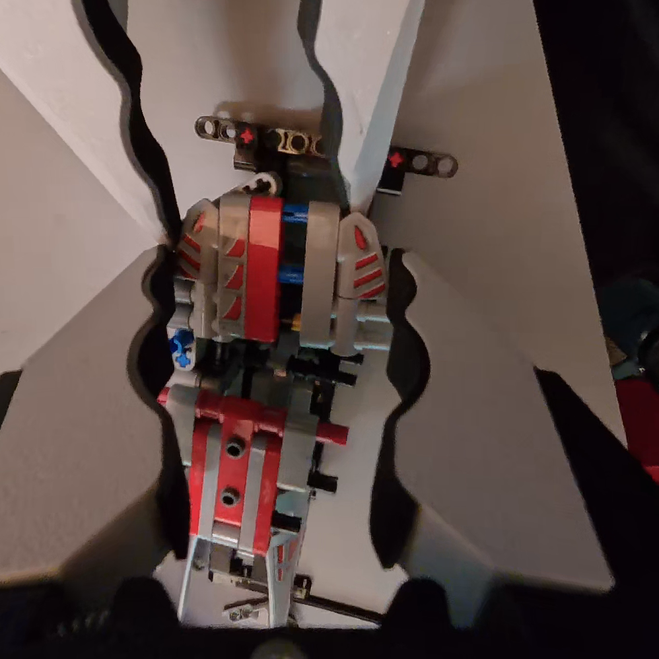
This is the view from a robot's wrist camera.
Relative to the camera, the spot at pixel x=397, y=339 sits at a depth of 109 mm.
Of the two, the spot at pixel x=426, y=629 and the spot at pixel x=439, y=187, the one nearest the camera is the spot at pixel x=426, y=629.
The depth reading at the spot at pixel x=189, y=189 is 199 mm.
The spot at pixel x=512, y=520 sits 72 mm from the camera.
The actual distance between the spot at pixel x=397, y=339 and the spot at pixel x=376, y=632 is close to 61 mm.
